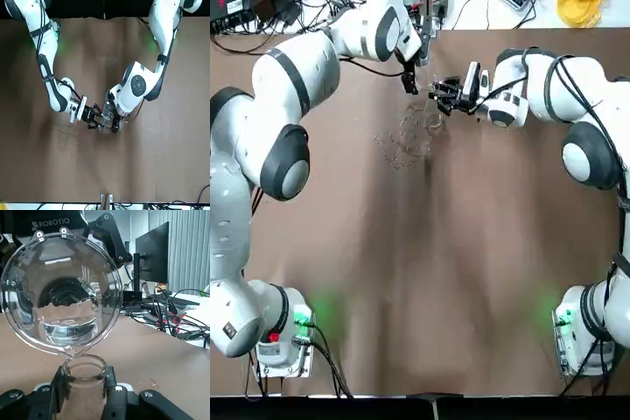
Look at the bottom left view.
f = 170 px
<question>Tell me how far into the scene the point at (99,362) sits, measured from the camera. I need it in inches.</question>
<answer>Approx. 5.9 inches.</answer>
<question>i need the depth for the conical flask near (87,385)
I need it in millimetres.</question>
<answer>Approx. 126 millimetres.</answer>
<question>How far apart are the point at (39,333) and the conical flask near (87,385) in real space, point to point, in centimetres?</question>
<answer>Approx. 6.9 centimetres.</answer>
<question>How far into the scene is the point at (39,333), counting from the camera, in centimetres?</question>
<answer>Approx. 15.8 centimetres.</answer>
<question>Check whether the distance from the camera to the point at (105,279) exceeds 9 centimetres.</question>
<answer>Yes.</answer>
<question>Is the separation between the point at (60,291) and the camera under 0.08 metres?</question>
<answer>No.</answer>
